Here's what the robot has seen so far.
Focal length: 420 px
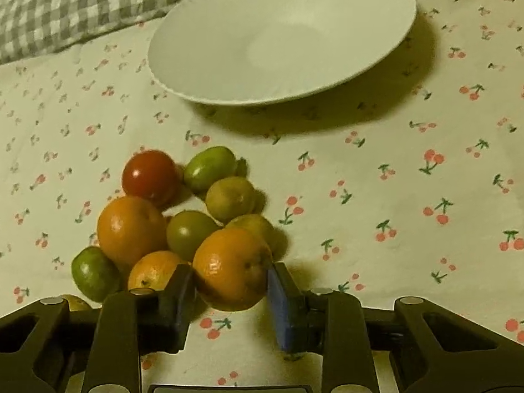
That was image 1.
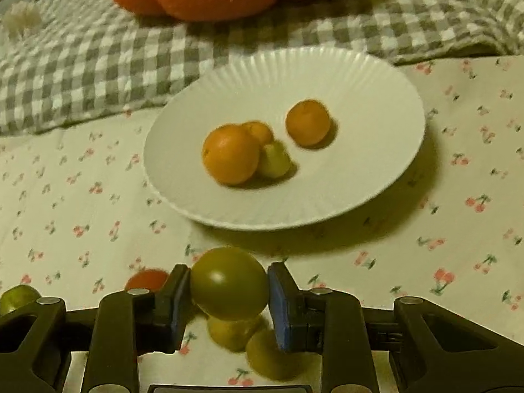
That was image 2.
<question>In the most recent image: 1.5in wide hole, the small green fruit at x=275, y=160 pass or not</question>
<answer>yes</answer>
